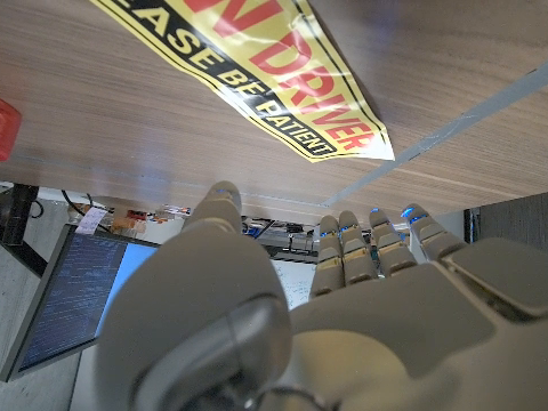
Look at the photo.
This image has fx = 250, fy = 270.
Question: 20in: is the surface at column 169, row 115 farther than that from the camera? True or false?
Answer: False

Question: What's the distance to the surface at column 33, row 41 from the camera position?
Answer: About 19.8cm

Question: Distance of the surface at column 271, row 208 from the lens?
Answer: About 61.3cm

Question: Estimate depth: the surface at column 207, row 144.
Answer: About 31.2cm

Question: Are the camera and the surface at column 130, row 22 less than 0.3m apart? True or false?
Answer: True

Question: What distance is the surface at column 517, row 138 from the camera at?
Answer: About 19.6cm

